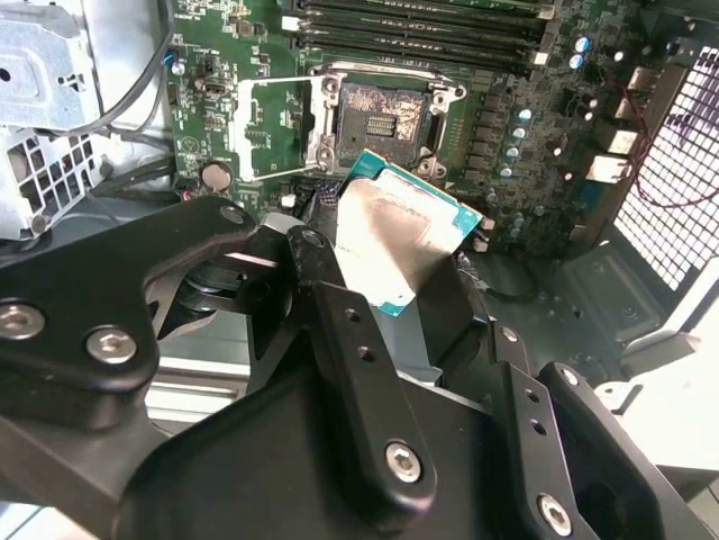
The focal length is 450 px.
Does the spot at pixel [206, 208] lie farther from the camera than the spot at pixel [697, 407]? no
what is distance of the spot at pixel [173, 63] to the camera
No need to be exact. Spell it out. two hundred eighty-one millimetres
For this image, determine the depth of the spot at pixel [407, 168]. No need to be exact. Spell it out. three hundred seventeen millimetres
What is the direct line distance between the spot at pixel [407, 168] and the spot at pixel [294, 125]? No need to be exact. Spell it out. eighty-three millimetres
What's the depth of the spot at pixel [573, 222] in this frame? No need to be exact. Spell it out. three hundred twenty-two millimetres
